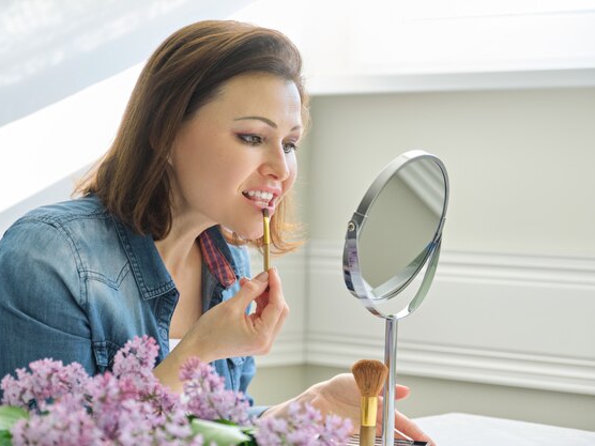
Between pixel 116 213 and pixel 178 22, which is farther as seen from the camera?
pixel 178 22

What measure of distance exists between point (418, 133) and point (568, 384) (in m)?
0.69

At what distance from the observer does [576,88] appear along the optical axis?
218cm

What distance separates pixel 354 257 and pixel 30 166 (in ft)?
3.92

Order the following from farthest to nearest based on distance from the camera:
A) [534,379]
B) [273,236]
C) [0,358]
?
1. [534,379]
2. [273,236]
3. [0,358]

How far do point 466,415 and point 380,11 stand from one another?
1.19 meters

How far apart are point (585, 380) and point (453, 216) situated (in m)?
0.49

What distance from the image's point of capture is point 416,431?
4.13 ft

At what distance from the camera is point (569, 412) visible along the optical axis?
219 cm

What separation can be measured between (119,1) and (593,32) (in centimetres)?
106

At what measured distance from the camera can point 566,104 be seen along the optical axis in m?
2.19

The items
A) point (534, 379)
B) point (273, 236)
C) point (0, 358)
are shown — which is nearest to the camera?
point (0, 358)

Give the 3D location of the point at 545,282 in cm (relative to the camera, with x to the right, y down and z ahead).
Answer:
(57, 14, 219)

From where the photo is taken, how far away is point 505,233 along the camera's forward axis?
2.26m

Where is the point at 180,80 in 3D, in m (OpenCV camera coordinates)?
(-0.17, -0.21, 1.43)

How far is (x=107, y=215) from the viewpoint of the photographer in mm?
1475

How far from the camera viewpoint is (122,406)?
599 mm

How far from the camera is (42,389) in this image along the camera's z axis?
641 mm

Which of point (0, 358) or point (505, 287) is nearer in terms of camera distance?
point (0, 358)

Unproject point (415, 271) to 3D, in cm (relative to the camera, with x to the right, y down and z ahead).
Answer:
(13, 5, 108)

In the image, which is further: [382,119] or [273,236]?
[382,119]

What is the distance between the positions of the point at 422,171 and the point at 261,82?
1.57 ft

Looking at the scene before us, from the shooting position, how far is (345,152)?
2.49 metres
